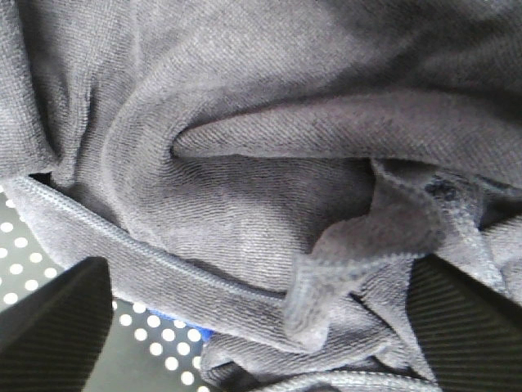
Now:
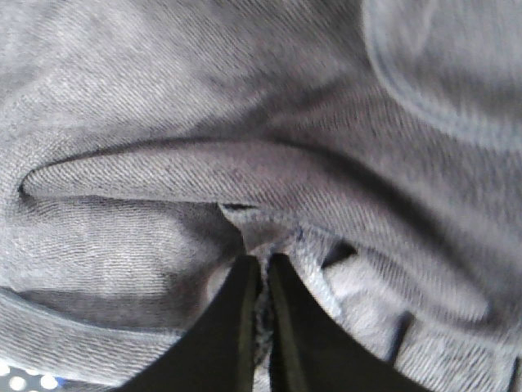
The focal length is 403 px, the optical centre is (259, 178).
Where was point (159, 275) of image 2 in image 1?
[296, 237]
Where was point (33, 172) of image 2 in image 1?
[182, 134]
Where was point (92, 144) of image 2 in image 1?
[231, 105]
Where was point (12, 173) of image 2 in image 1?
[164, 134]
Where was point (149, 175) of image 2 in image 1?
[294, 131]
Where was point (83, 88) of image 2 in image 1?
[228, 45]
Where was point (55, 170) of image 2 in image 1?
[201, 131]
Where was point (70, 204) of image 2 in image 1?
[212, 165]
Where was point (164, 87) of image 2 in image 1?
[305, 37]
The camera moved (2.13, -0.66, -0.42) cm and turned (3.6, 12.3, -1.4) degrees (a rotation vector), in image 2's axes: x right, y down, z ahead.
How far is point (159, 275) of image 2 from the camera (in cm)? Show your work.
In image 1: (296, 237)
Lens distortion: small
Without the rotation = (296, 237) rotated by (-3.6, -12.3, 1.4) degrees = (207, 263)
Disparity in x = 207 - 159 = 48 px
Pixels from centre = 207 - 259 = -52 px
Depth = (focal length * move right - pixels from centre * move ahead) / disparity = (403 * 2.13 - (-52) * (-0.42)) / 48 = (858.39 - 21.84) / 48 = 836.55 / 48 = 17.4 cm
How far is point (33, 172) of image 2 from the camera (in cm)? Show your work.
In image 1: (182, 134)
Lens distortion: small
Without the rotation = (182, 134) rotated by (-3.6, -12.3, 1.4) degrees = (89, 154)
Disparity in x = 89 - 33 = 56 px
Pixels from centre = 89 - 259 = -170 px
Depth = (focal length * move right - pixels from centre * move ahead) / disparity = (403 * 2.13 - (-170) * (-0.42)) / 56 = (858.39 - 71.4) / 56 = 786.99 / 56 = 14.1 cm
